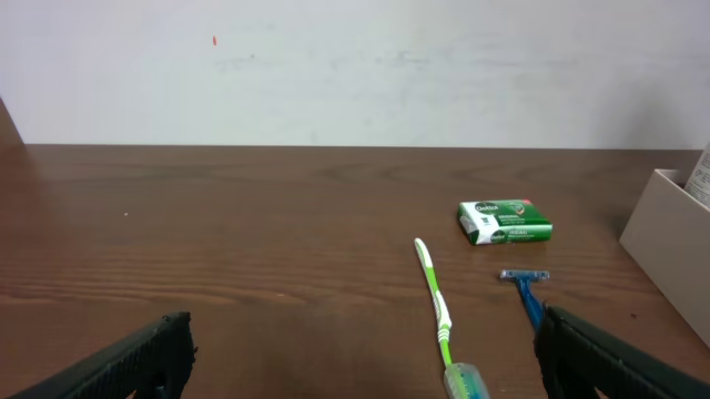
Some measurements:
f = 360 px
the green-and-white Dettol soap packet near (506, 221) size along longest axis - 93 mm.
